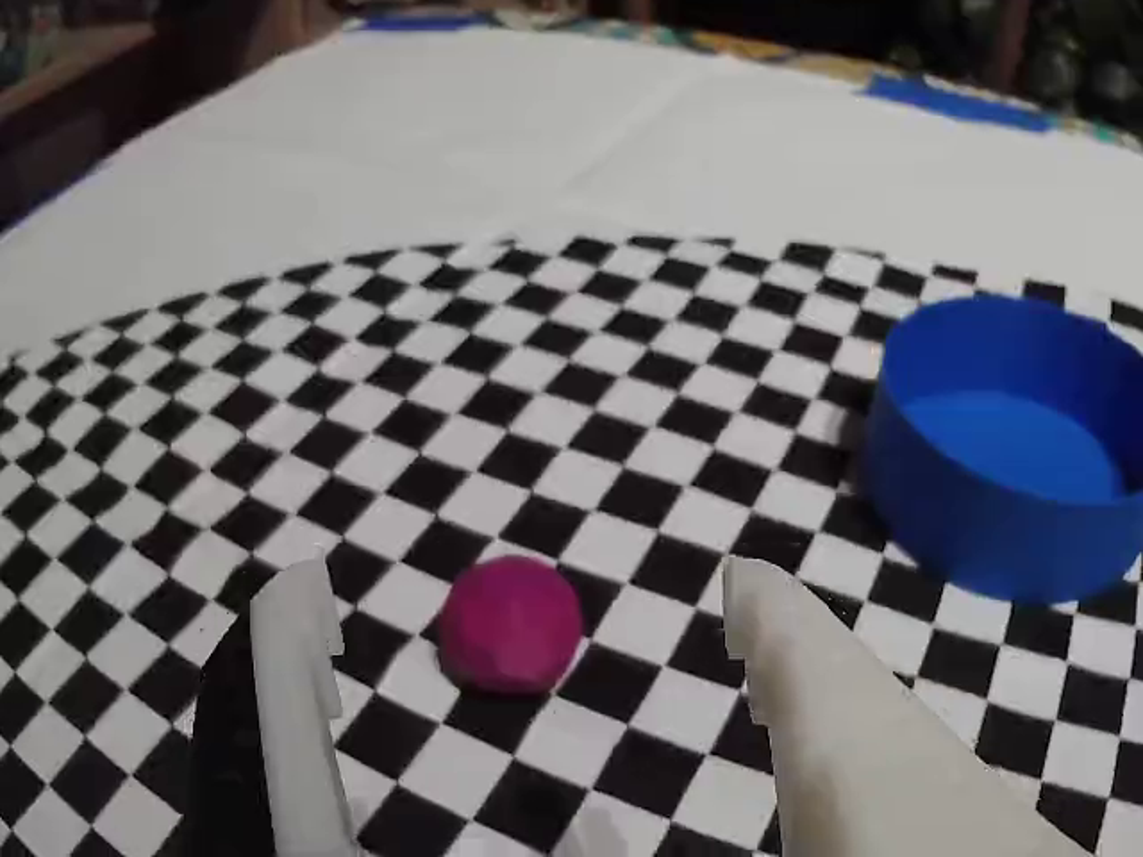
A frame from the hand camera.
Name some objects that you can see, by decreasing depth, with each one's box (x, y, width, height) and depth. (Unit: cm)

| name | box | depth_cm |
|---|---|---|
| blue bowl | [863, 296, 280, 306] | 30.3 |
| magenta round object | [439, 557, 143, 136] | 21.2 |

